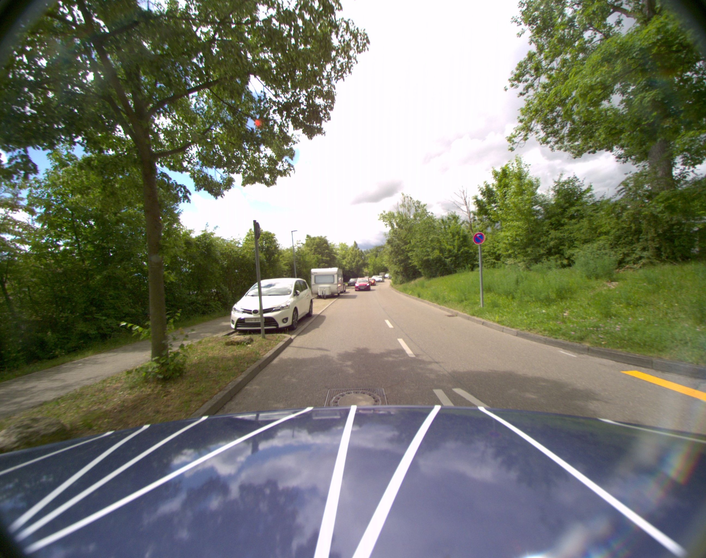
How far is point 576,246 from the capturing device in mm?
11399

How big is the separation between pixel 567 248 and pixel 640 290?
5.75m

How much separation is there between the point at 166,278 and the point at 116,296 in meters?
3.12

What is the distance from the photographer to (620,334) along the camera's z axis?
479 centimetres

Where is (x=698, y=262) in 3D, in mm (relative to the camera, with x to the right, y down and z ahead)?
(11378, -633, 8189)

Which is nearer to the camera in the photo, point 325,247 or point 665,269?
point 665,269

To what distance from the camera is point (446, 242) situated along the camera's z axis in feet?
72.9

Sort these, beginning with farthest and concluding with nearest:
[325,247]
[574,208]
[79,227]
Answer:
[325,247], [574,208], [79,227]

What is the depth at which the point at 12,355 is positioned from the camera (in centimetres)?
505

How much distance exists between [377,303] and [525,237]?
31.1 feet

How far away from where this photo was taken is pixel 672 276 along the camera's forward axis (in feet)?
24.1

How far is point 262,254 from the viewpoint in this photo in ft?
54.1

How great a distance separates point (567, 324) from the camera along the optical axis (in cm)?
617

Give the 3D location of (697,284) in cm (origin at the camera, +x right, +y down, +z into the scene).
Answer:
(920, 6, 664)

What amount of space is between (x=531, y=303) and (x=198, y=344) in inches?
403

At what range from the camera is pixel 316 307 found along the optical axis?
14532 millimetres

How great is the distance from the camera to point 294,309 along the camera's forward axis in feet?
24.8

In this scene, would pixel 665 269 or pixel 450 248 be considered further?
pixel 450 248

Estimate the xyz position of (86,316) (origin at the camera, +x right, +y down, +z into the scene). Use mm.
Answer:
(-6963, 903, 6438)

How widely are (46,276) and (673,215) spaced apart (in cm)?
1582

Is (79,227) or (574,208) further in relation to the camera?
(574,208)

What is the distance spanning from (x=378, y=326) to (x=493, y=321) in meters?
3.65

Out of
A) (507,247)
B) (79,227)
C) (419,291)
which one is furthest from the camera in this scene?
(419,291)
